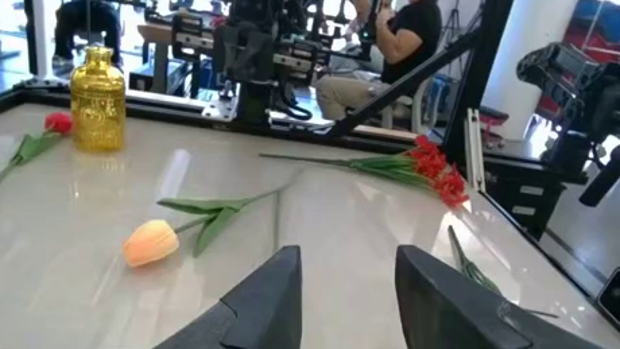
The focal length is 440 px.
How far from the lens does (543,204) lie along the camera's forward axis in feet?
2.818

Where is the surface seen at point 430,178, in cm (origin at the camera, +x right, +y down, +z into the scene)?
(18.4, 0.7, 66.8)

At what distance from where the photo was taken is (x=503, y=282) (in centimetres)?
44.9

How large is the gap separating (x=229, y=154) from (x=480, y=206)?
1.246ft

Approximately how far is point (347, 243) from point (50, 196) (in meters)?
0.316

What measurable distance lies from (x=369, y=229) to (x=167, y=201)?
228 millimetres

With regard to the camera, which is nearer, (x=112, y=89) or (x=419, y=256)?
(x=419, y=256)

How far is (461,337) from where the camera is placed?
69mm

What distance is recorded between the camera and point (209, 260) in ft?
1.294

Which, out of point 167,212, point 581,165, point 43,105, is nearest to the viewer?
point 167,212

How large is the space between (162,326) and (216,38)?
1.195 feet

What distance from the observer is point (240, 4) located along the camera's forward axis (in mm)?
555

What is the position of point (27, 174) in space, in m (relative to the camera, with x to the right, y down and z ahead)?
(-0.316, 0.000, 0.484)

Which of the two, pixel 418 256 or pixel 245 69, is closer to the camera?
pixel 418 256

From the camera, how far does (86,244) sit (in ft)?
1.264

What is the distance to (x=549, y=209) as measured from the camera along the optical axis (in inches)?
34.04

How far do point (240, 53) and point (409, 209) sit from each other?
296 millimetres

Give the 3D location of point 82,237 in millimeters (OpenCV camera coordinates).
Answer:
(-207, 58, 393)

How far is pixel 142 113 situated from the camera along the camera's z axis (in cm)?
73.6

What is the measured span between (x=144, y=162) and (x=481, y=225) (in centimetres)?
45.4

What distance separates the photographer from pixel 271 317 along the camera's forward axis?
0.068 meters

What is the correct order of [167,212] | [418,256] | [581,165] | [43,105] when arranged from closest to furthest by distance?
[418,256] → [167,212] → [43,105] → [581,165]

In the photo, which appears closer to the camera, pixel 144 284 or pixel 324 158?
pixel 144 284
